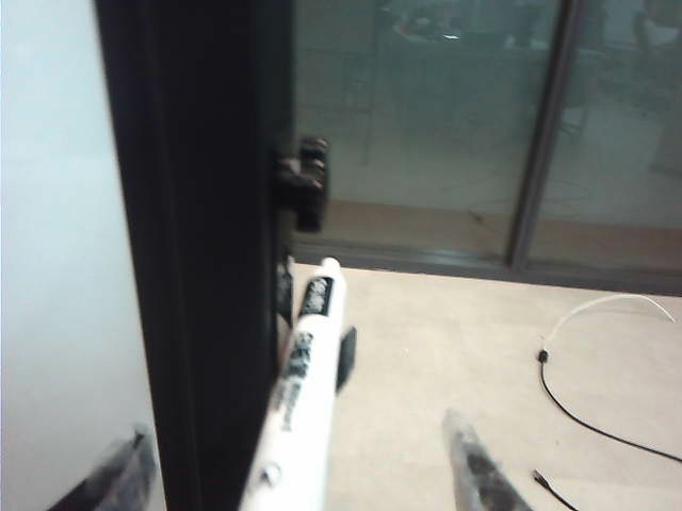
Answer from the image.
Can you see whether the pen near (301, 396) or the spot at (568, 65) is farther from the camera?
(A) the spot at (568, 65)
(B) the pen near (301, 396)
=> (A) the spot at (568, 65)
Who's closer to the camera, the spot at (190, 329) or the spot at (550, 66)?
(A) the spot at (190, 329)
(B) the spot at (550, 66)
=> (A) the spot at (190, 329)
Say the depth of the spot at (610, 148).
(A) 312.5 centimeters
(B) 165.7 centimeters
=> (B) 165.7 centimeters
